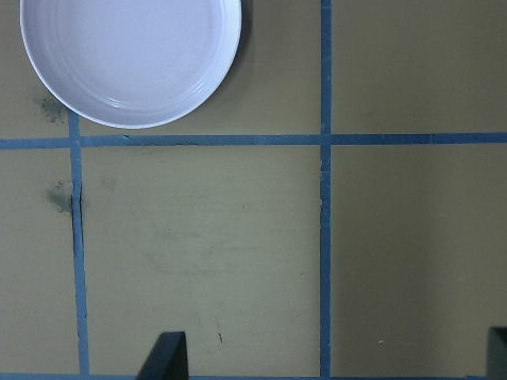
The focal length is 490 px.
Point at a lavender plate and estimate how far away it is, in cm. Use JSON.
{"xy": [131, 13], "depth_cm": 45.5}
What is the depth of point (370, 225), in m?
0.47
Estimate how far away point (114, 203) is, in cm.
47.4
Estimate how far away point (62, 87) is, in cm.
44.7
